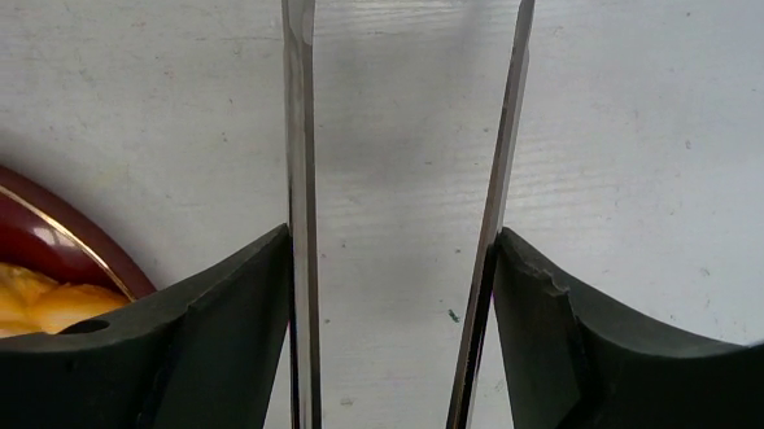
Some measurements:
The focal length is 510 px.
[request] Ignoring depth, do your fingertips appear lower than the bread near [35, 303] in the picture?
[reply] No.
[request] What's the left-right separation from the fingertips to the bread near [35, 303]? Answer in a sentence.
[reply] It comes to 16.0 cm to the left.
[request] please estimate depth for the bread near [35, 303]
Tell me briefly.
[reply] 21.9 cm from the camera.
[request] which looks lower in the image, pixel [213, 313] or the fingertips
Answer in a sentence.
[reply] In the image, pixel [213, 313] appears lower than the fingertips.
